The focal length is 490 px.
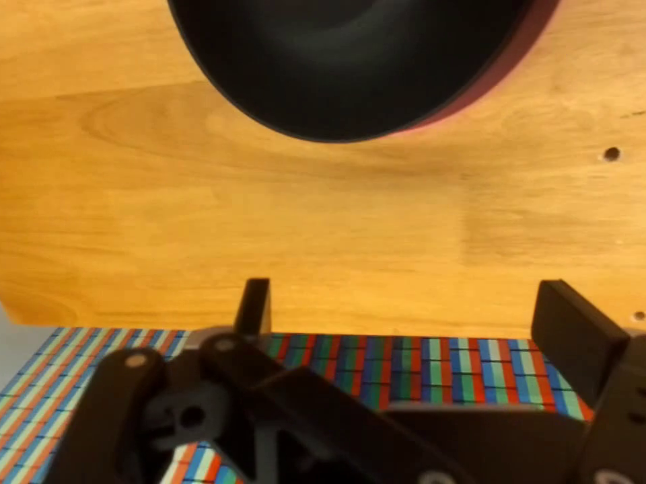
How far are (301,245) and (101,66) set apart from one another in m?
0.189

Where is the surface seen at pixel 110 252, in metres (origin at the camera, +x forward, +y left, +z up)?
(0.421, 0.183, -0.009)

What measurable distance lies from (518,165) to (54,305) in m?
0.424

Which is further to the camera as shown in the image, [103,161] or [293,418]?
[103,161]

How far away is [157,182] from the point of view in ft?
1.233

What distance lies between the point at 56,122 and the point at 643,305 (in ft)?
1.476

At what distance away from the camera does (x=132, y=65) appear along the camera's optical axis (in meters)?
0.331

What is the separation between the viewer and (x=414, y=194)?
1.141ft

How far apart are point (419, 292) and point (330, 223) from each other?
91 mm

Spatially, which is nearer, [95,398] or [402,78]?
[95,398]

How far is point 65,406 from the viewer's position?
70.9 cm

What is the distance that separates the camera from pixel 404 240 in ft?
1.208

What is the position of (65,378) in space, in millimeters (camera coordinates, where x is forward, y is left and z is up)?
(763, 403, -214)

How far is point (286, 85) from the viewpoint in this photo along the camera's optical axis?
0.931 ft

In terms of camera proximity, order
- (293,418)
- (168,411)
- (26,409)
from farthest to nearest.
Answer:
(26,409) → (168,411) → (293,418)

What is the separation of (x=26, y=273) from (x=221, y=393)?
424mm

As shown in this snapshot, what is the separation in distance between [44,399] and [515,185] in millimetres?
727

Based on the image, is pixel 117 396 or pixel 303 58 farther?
pixel 303 58

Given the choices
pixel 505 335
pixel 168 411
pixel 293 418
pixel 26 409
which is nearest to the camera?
pixel 293 418

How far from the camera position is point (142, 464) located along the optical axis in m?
0.093

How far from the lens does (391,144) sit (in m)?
0.332

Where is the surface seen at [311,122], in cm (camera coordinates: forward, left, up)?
(27.7, 0.7, 6.7)

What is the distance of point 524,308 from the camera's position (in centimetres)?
38.1
